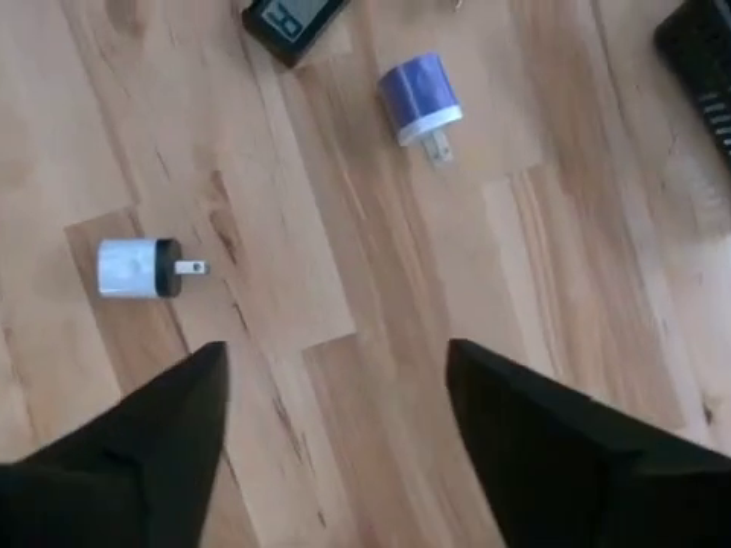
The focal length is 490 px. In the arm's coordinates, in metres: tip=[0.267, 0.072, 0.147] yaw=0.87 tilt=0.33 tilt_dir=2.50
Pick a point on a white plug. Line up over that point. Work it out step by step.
White plug: at (134, 267)
Going straight down, the gripper lands at: (326, 299)
Offset right in the picture ≈ -0.092 m
Offset up in the picture ≈ 0.018 m
Picture right, in the arm's axes = (cos(yaw), sin(yaw)) = (cos(0.87), sin(0.87)) = (0.645, 0.764)
Picture up, in the arm's axes = (-sin(yaw), cos(yaw)) = (-0.764, 0.645)
Move = offset right × picture right + offset up × picture up = -0.092 × (0.645, 0.764) + 0.018 × (-0.764, 0.645) = (-0.073, -0.059) m
Target = tip + move = (0.267, 0.072) + (-0.073, -0.059) = (0.194, 0.013) m
Length of the move = √((-0.073)² + (-0.059)²) = 0.094 m
Lined up already (within 0.02 m)? 0.094 ≥ 0.02, so no
